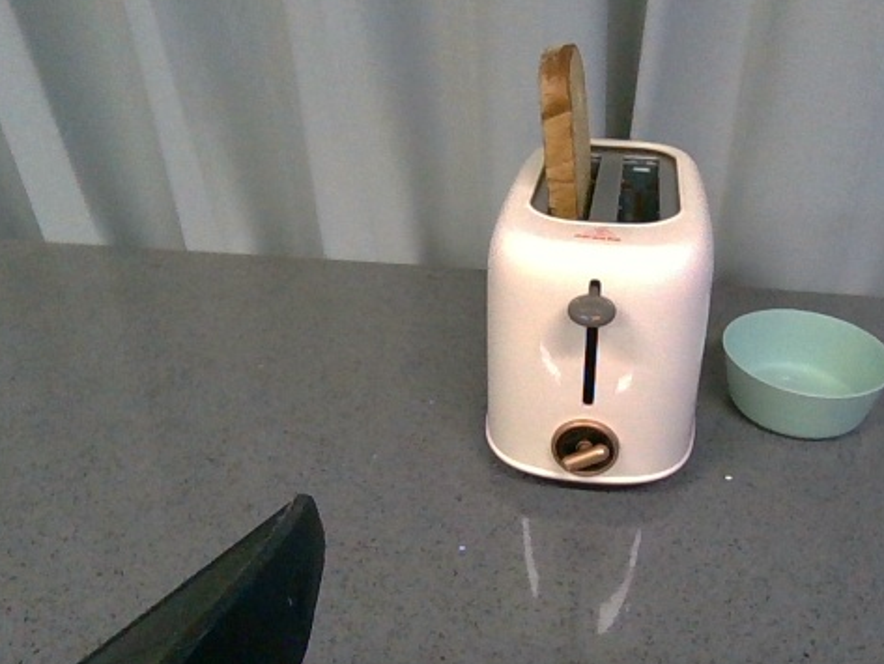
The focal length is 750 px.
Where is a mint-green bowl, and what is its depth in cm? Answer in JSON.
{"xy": [806, 373], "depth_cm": 58.3}
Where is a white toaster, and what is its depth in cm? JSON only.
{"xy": [598, 298], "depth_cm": 37.2}
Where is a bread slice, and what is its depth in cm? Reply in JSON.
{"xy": [561, 73], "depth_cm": 41.4}
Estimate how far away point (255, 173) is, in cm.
73.0
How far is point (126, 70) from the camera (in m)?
0.68
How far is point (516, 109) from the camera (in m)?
0.64
